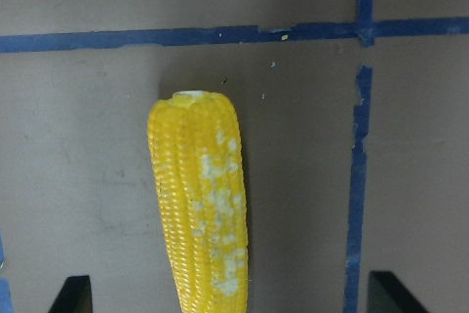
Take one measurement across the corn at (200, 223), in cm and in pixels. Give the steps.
Real size: about 4.7 cm
Endpoints: (163, 227), (244, 219)
Size in pixels = sqrt((244 - 163)^2 + (227 - 219)^2) = 81 px
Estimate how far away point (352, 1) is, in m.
0.262
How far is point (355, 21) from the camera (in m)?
0.265
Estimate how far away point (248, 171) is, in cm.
29.1
